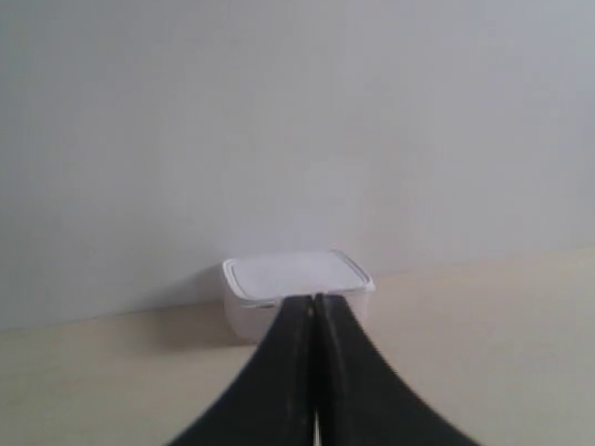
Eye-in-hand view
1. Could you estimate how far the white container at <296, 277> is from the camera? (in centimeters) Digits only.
71
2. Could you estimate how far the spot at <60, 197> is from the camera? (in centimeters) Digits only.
65
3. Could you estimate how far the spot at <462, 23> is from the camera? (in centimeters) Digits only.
74
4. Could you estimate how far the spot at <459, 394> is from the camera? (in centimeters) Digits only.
60
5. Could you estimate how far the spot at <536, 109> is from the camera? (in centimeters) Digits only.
84
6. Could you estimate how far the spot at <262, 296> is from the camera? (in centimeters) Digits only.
66
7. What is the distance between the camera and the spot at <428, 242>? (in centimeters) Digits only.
87
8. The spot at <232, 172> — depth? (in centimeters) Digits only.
71
